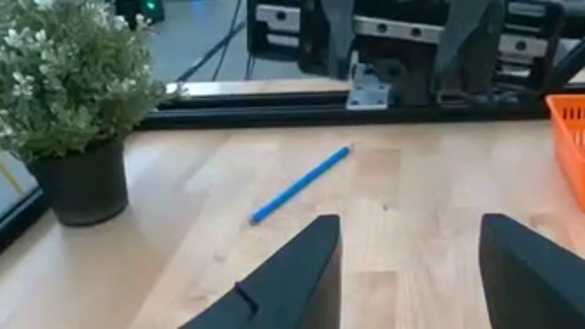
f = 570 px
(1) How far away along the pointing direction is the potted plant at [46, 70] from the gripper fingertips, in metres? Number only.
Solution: 0.320
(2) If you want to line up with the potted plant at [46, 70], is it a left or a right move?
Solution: left
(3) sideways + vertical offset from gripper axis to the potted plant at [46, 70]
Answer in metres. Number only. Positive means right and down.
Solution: -0.250, 0.037
